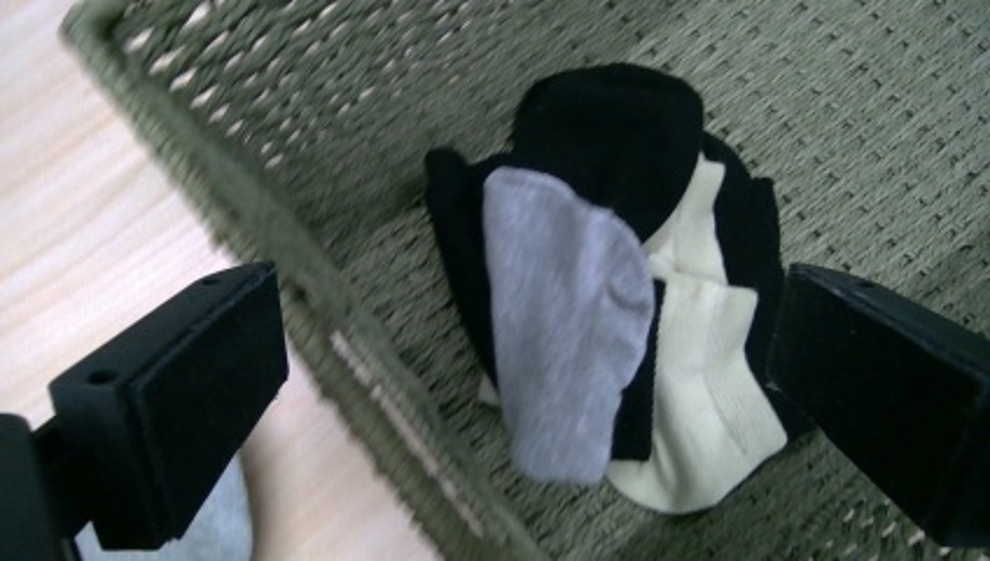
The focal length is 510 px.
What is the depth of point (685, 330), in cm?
18.9
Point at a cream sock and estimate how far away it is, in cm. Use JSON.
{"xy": [701, 396], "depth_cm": 19.1}
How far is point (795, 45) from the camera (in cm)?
24.5
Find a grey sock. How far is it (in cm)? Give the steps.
Pixel: (566, 340)
Edges: (493, 330), (651, 317)
Size in pixels = √((651 − 493)² + (330 − 317)²) = 159 px
Real size ≈ 4.6 cm
Depth = focal length × real size ÷ size in pixels = 510 × 4.6 ÷ 159 = 14.8 cm
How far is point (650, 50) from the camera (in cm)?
24.5
